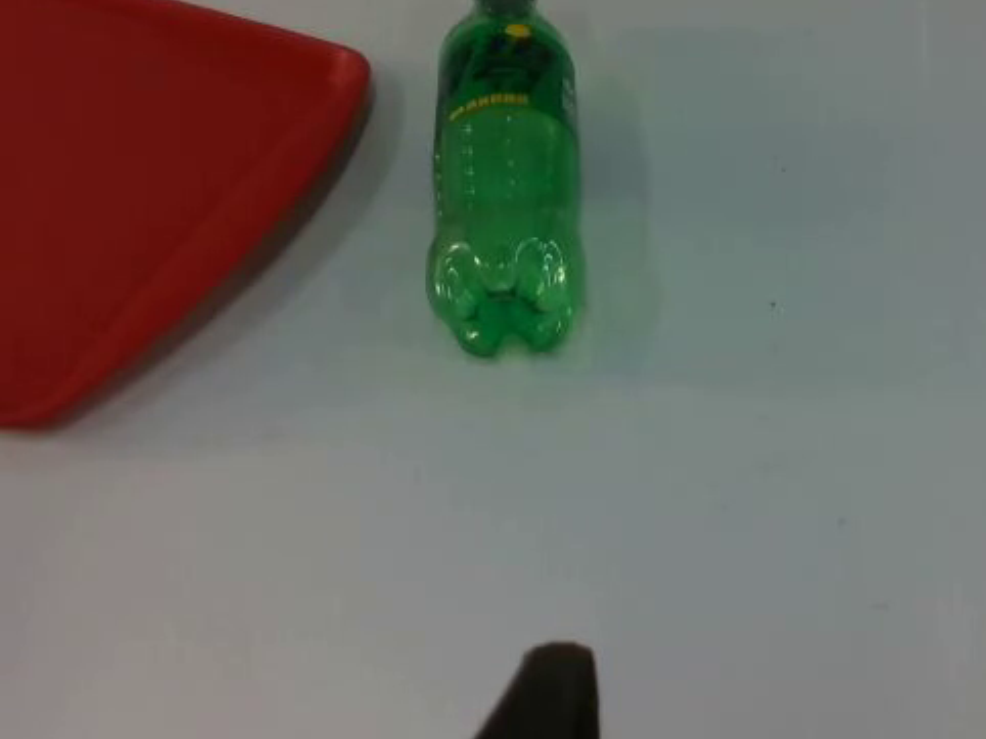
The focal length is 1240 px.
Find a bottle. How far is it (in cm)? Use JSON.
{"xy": [506, 248], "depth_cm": 47.9}
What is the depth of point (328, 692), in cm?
41.8
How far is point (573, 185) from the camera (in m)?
0.530
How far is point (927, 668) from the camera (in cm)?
42.2
